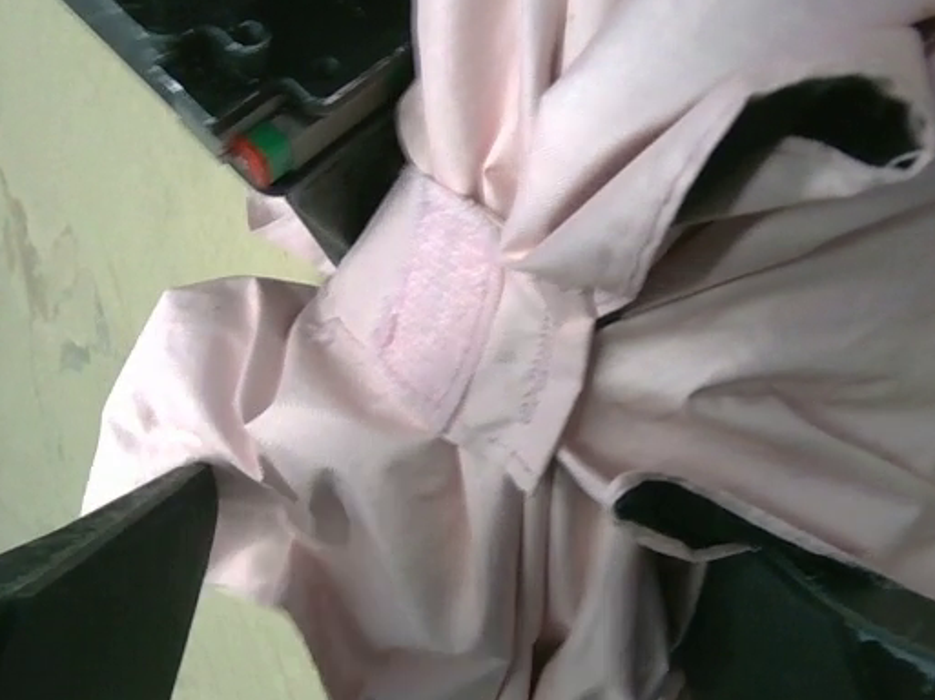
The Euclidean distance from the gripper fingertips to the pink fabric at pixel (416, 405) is 41mm.
